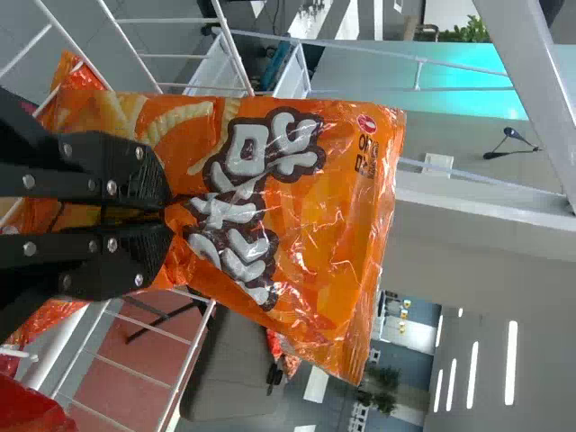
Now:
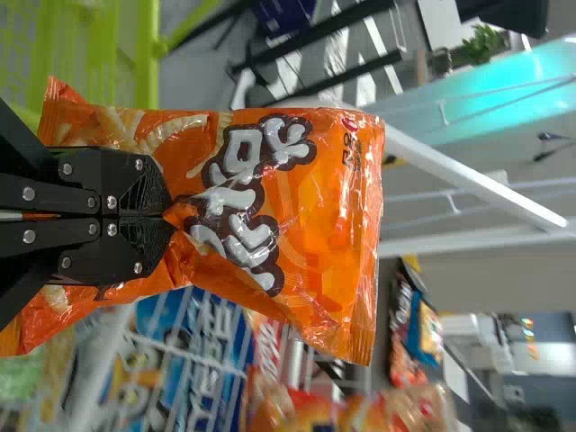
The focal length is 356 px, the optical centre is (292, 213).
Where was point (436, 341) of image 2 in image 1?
hidden
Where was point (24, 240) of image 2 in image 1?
on the gripper
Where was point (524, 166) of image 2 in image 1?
[472, 160]
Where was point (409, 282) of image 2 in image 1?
hidden
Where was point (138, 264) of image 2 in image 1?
on the gripper
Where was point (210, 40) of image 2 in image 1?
out of view
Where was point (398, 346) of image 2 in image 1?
hidden
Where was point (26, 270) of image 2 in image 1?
on the gripper
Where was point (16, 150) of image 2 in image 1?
on the gripper
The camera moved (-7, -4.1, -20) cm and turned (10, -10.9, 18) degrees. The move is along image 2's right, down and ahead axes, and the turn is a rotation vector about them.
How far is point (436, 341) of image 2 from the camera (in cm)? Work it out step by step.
Same point in image 1: hidden, so can't triangulate
Depth by eye ≈ 139.8 cm
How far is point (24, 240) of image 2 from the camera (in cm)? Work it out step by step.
Same point in image 1: it moves with the camera, so can't triangulate
Depth by eye ≈ 9.4 cm
